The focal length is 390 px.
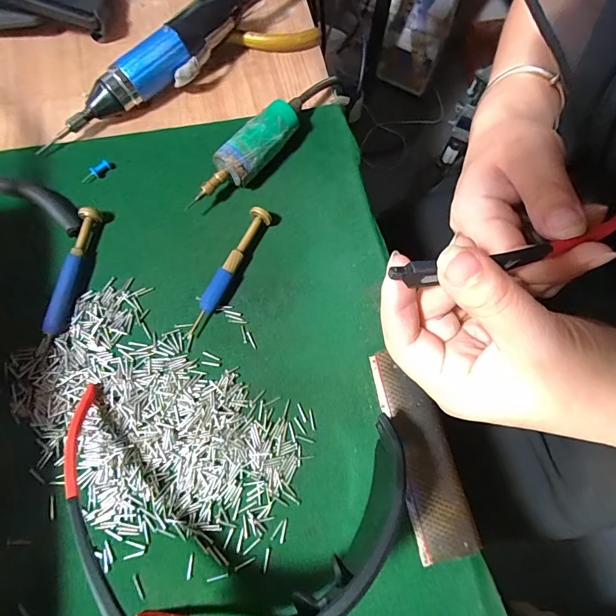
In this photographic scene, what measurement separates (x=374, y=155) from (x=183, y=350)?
114.1cm

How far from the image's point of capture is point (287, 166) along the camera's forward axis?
0.965ft

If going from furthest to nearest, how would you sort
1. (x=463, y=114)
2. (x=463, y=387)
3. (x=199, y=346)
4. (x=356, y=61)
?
1. (x=356, y=61)
2. (x=463, y=114)
3. (x=199, y=346)
4. (x=463, y=387)

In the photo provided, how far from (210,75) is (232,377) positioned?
24.7 cm

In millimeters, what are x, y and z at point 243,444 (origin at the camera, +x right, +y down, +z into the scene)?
(-38, 80, 231)

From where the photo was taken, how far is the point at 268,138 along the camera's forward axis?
271 mm

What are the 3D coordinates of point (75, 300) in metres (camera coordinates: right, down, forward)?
(-0.151, -0.005, 0.255)

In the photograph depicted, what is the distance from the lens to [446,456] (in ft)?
0.755

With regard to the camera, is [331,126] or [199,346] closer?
[199,346]

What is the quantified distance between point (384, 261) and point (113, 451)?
0.206 metres

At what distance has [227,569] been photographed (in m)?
0.213

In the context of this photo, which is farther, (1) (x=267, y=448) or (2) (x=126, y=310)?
(2) (x=126, y=310)

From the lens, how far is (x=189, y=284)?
0.869 feet

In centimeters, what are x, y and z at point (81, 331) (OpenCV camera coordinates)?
(-14.4, 1.5, 25.0)

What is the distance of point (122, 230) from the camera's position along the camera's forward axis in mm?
276

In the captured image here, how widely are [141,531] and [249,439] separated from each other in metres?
0.076

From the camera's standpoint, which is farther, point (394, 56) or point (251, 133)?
point (394, 56)

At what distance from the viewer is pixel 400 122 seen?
1.250 m

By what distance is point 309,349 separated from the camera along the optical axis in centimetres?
25.3

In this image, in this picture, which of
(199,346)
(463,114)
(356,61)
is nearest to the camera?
(199,346)

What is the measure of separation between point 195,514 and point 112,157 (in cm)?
25.2

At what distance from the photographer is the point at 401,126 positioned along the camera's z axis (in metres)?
1.256

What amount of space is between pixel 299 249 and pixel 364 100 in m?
1.163
